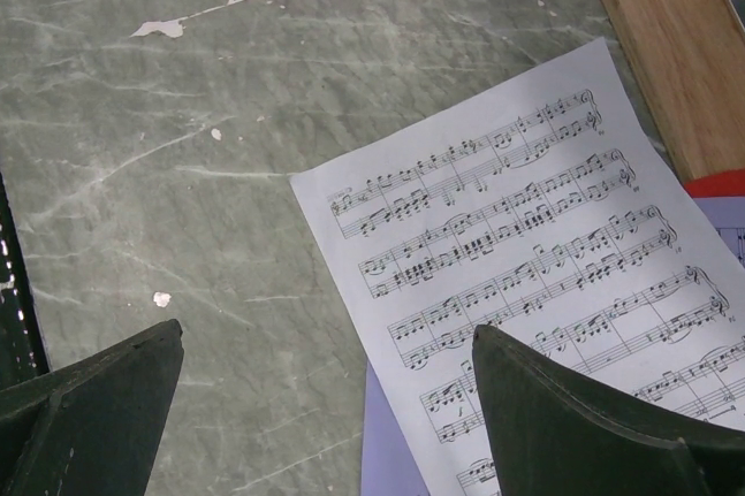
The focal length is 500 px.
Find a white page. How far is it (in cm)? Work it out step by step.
Location: (668, 311)
Edges: (376, 372), (708, 223)
Span in the image = sqrt((708 - 376)^2 + (372 - 223)^2) = 364 px
Actual span ≈ 21.0 cm
Distance from the camera = focal length * actual span / span in the image = 500 * 21.0 / 364 = 28.8 cm
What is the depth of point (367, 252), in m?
0.30
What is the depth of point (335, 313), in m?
0.29
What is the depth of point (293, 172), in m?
0.31
